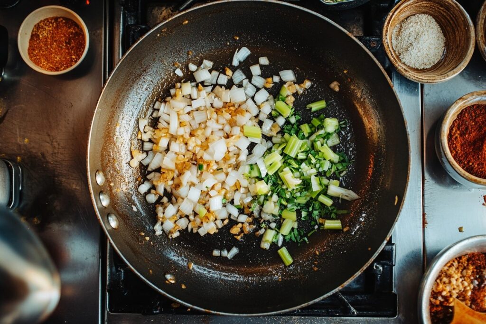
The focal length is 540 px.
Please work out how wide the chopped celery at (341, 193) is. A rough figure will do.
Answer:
1 cm
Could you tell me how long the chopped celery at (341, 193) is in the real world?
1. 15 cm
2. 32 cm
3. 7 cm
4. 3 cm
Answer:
4
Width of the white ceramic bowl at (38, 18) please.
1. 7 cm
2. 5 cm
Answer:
1
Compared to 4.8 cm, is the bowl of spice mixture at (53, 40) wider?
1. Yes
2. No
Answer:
1
